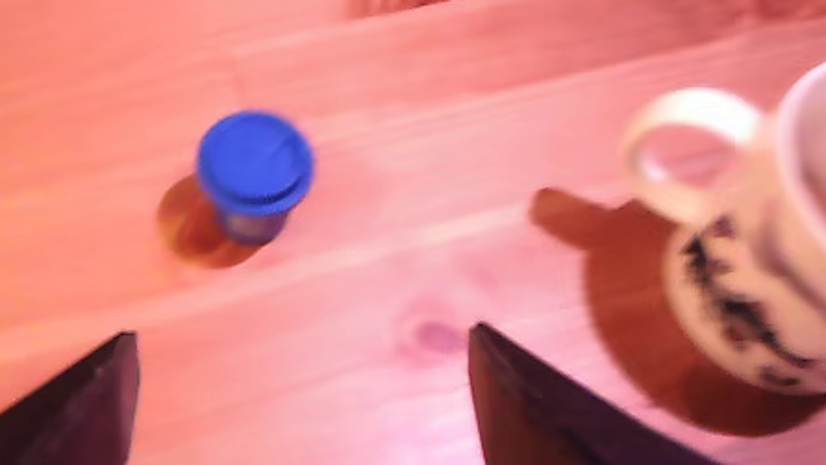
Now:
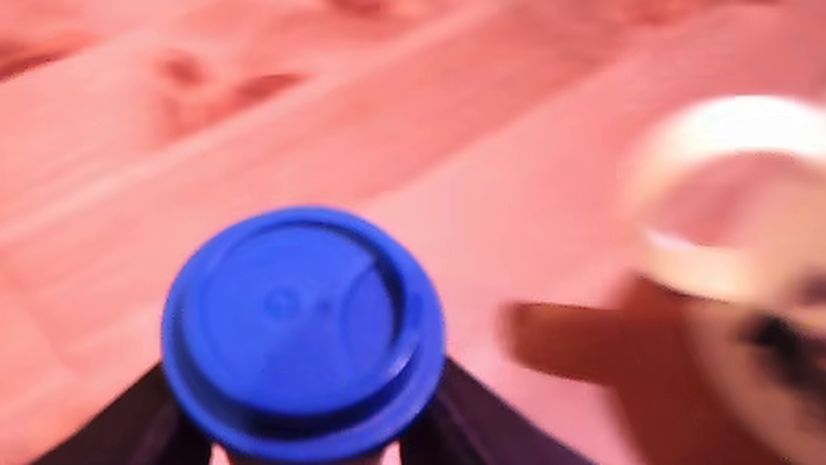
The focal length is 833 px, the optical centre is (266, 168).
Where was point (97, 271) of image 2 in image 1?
[285, 90]
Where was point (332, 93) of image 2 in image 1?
[482, 11]
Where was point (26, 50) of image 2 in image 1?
out of view
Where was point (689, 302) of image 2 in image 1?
[676, 223]
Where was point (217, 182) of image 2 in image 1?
[378, 54]
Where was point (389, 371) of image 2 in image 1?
moved
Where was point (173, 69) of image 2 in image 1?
out of view
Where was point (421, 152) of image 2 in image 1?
[529, 70]
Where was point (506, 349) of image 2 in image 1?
[530, 213]
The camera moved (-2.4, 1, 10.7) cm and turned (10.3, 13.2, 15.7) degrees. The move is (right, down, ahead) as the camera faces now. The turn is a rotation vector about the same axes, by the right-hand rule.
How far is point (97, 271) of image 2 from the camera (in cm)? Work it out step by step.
In image 1: (285, 90)
Lens distortion: small
Without the rotation = (285, 90) rotated by (-10.3, -13.2, -15.7) degrees = (91, 263)
Disparity in y = 263 − 271 = -8 px, too small to triangulate
Depth ≈ 20.1 cm
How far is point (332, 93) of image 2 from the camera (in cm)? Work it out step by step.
In image 1: (482, 11)
Lens distortion: small
Without the rotation = (482, 11) rotated by (-10.3, -13.2, -15.7) degrees = (257, 139)
Disparity in x = 257 − 332 = -75 px
Pixels from centre = 257 − 266 = -9 px
Depth = (focal length × move right − pixels from centre × move ahead) ÷ disparity = (833 × (-2.4) − (-9) × 10.7) ÷ (-75) = (-1999.2 − (-96.3)) ÷ (-75) = -1902.9 ÷ (-75) = 25.4 cm
